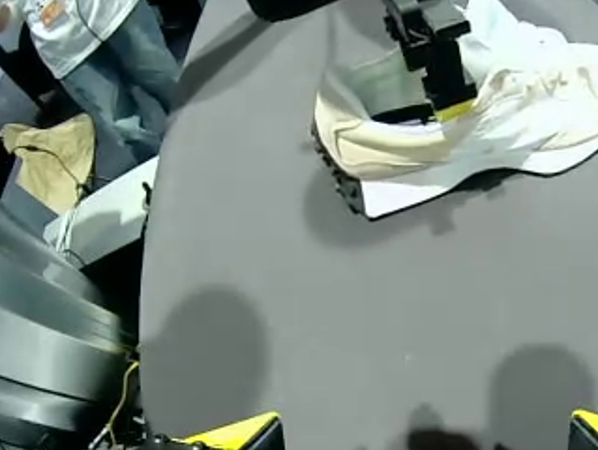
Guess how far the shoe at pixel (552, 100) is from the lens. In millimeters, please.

The shoe at pixel (552, 100) sits about 244 millimeters away.

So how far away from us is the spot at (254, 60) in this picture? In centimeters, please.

52.7 centimeters or so.

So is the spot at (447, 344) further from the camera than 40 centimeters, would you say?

No

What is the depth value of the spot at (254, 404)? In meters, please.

0.291 meters, roughly.

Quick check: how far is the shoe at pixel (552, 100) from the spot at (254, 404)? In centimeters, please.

Best guess: 33.0 centimeters.

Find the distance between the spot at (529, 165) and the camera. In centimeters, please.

It's 27.8 centimeters away.

